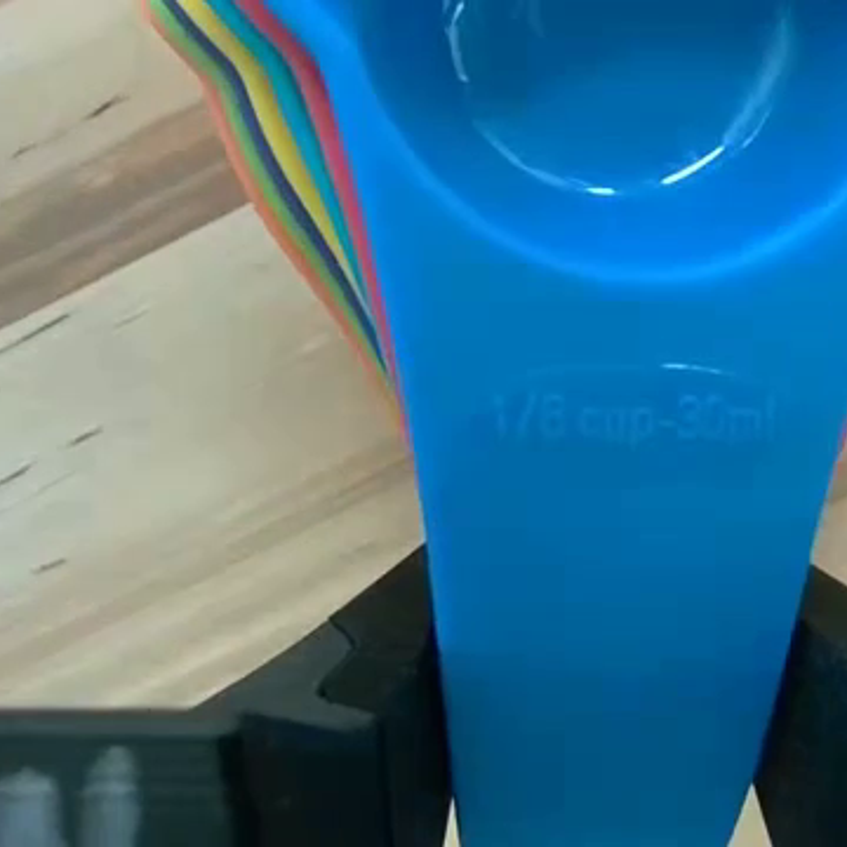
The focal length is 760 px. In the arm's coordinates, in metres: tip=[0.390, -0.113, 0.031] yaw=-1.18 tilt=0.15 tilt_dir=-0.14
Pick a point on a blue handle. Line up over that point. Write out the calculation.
Blue handle: at (622, 591)
Going straight down, the gripper lands at: (602, 562)
Gap right in the picture ≈ -0.004 m
Gap up in the picture ≈ 0.014 m (as if seen from straight overhead; perspective puts the point's pixel below the landing spot)
Picture right, in the arm's axes = (cos(yaw), sin(yaw)) = (cos(-1.18), sin(-1.18)) = (0.381, -0.925)
Picture up, in the arm's axes = (-sin(yaw), cos(yaw)) = (0.925, 0.381)
Move = gap right × picture right + gap up × picture up = -0.004 × (0.381, -0.925) + 0.014 × (0.925, 0.381) = (0.011, 0.009) m
Goal = tip + move = (0.390, -0.113) + (0.011, 0.009) = (0.401, -0.104) m
Length of the move = √(0.011² + 0.009²) = 0.014 m
Lined up to begin with (within 0.02 m)? 0.014 < 0.02, so yes
